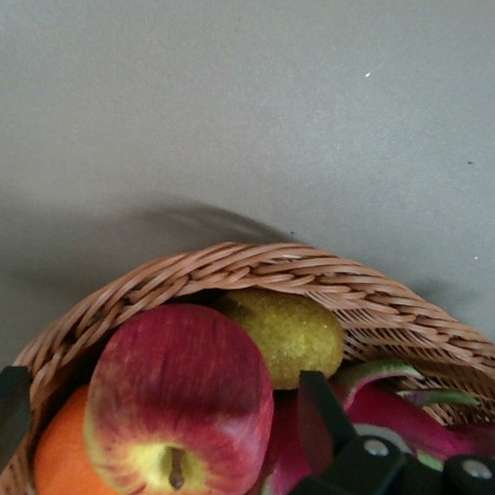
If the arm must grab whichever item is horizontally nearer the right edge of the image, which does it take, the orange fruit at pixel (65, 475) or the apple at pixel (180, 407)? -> The apple.
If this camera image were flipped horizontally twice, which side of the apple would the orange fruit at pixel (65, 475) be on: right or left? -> Left.
